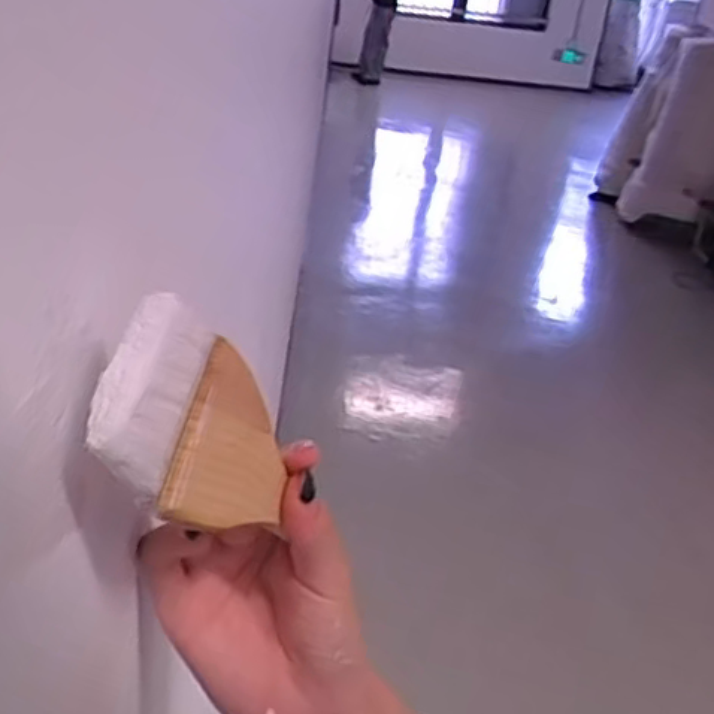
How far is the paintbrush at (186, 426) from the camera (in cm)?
23.5
